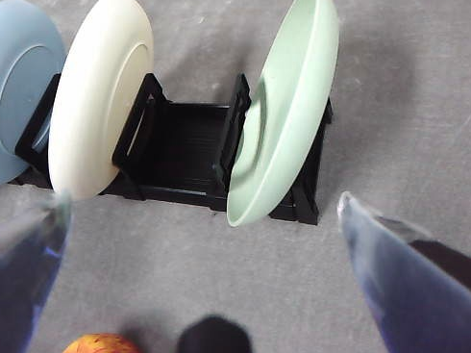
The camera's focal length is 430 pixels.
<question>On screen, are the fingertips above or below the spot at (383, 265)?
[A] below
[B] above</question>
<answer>[B]</answer>
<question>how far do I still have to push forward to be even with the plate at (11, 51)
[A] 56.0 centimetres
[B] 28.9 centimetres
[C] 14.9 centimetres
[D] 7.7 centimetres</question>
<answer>[B]</answer>
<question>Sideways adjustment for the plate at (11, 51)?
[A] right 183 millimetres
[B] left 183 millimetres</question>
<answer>[B]</answer>
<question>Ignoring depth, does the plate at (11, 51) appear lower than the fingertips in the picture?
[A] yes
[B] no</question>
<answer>[B]</answer>
